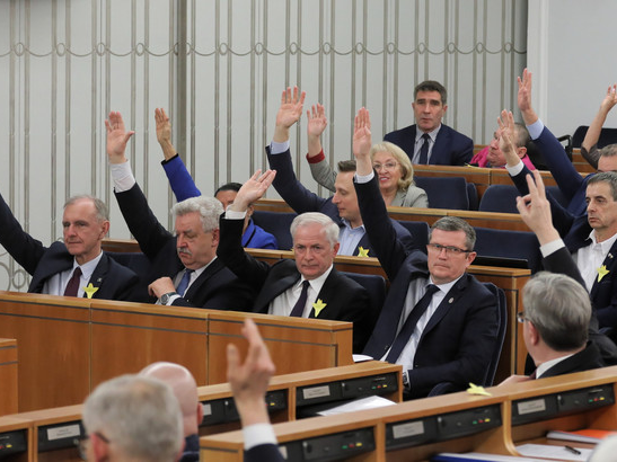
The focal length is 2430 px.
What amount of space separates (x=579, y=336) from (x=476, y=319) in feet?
9.04

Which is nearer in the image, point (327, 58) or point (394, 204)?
point (394, 204)

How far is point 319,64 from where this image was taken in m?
18.5

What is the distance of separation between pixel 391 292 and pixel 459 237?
0.43 m

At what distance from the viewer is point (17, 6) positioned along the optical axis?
54.3 ft

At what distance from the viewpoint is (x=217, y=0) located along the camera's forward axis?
17.6 meters

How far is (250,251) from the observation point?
11.1 metres

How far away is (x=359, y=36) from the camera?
18.8 m

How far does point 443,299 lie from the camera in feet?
30.9

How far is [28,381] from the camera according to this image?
32.5 ft

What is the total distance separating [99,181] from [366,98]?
2681 mm

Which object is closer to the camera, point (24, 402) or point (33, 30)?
point (24, 402)

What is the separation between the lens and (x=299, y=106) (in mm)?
13047

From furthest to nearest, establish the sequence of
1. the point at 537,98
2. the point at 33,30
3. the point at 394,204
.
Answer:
the point at 537,98 → the point at 33,30 → the point at 394,204

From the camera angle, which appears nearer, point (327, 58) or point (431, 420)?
point (431, 420)

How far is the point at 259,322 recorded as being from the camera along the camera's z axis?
339 inches

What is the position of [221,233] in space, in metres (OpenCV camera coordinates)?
(-0.36, 0.01, 10.22)

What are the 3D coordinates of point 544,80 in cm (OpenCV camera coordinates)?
(193, -123, 1994)

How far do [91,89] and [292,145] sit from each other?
2.02 meters

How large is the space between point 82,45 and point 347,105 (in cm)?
276

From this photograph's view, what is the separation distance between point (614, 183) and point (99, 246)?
2.42 metres

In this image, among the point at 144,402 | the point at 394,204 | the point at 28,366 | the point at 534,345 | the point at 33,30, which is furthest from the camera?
the point at 33,30

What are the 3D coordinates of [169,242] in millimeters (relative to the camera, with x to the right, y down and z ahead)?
(-654, 56, 11468)
